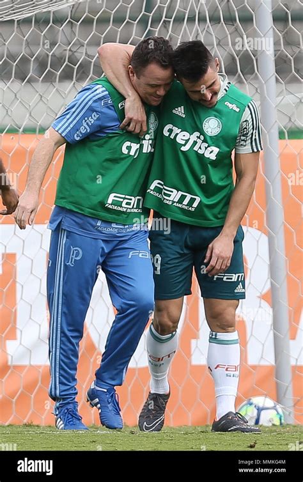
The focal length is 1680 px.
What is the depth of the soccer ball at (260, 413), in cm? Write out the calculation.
Endpoints: (237, 411), (282, 411)
Physical span ≈ 19.5 cm
Apparent span = 282 - 237 = 45 px
Distance from the camera = focal length × physical span / apparent span = 1680 × 19.5 / 45 = 728.0 cm
